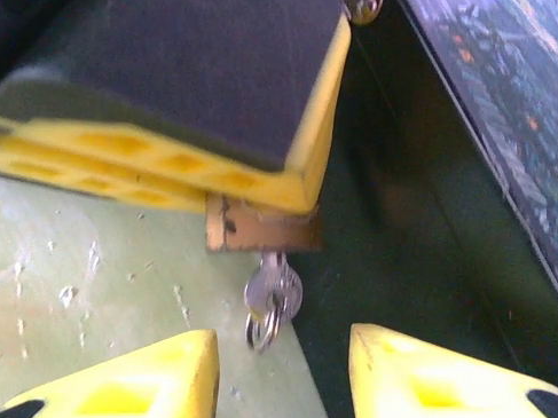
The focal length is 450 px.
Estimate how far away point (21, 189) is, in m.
0.120
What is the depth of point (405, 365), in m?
0.072
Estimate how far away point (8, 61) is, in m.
0.042
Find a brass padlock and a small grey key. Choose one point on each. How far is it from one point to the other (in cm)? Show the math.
Brass padlock: at (262, 226), depth ≈ 9.6 cm
Small grey key: at (274, 291), depth ≈ 14.4 cm
Offset in the image plane ≈ 2.7 cm
Depth offset = 14.4 − 9.6 = 4.8 cm
Distance = √(offset in the image plane² + depth offset²) = √(2.7² + 4.8²) = 5.5 cm
